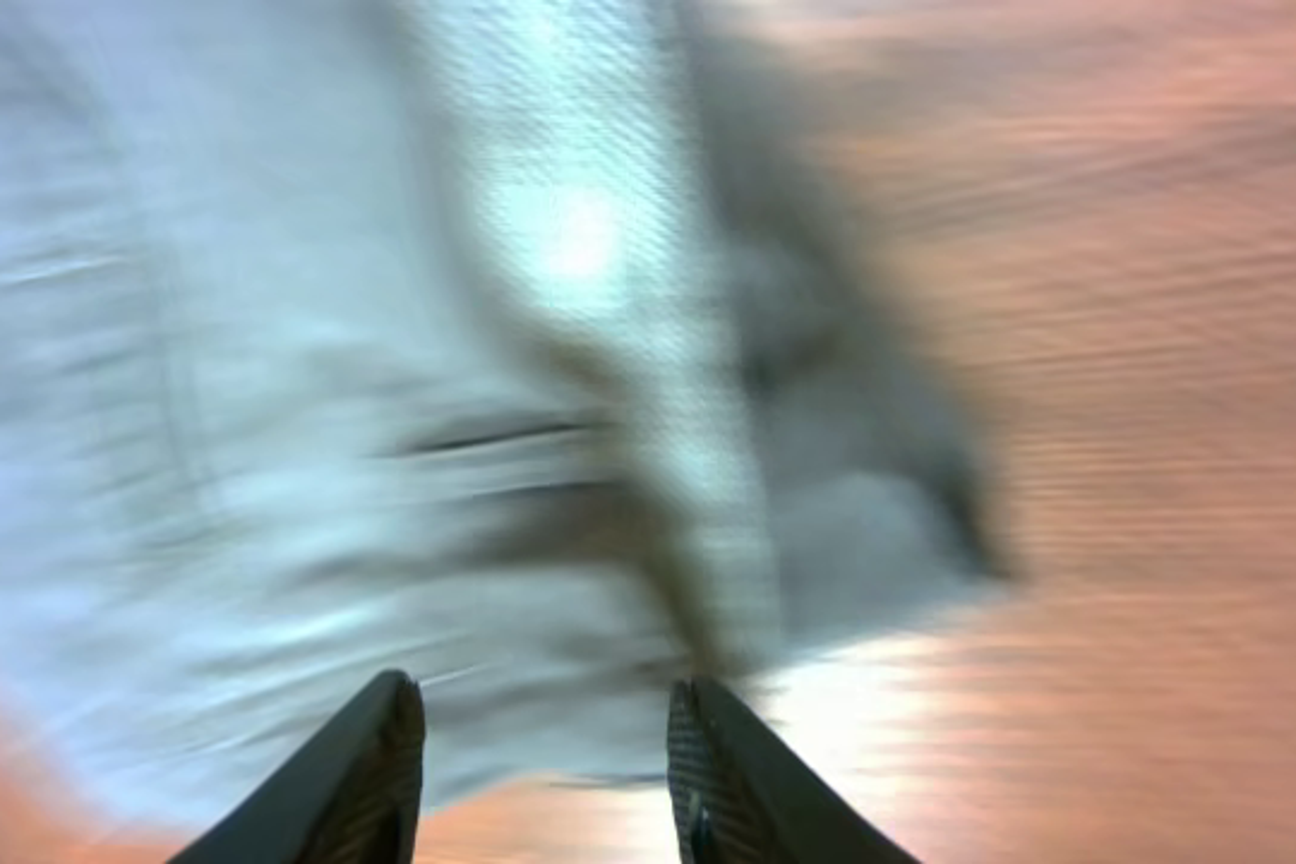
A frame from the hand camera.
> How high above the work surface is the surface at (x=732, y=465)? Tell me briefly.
It's 0.000 m up.
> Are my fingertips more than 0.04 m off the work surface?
Yes.
